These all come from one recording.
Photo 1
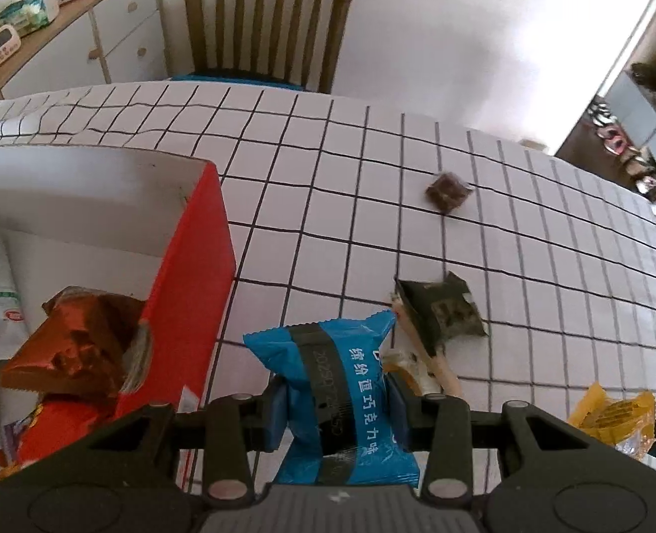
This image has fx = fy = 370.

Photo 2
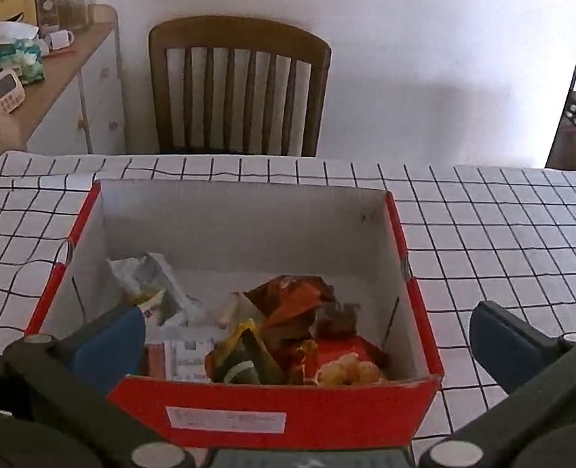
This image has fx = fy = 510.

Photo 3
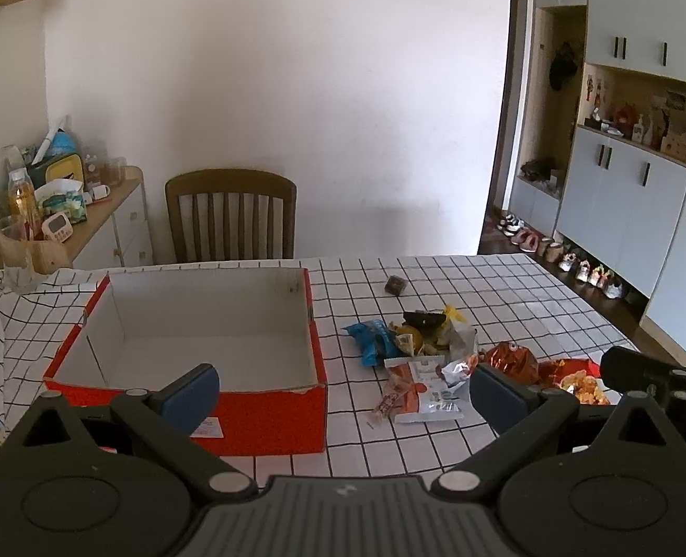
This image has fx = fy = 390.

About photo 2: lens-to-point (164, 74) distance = 114.9 cm
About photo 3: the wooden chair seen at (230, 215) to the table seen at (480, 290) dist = 86.0 cm
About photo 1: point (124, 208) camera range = 20.6 cm
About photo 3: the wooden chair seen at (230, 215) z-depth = 122.2 cm
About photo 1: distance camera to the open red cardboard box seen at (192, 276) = 16.6 cm
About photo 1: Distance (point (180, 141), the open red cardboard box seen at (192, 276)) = 20.0 cm
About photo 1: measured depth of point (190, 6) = 73.1 cm
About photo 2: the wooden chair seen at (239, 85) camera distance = 117.9 cm
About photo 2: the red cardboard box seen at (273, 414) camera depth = 31.0 cm
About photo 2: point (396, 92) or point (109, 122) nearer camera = point (109, 122)
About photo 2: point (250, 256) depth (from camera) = 48.8 cm
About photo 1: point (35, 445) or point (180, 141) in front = point (35, 445)
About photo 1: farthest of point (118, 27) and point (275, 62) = point (275, 62)
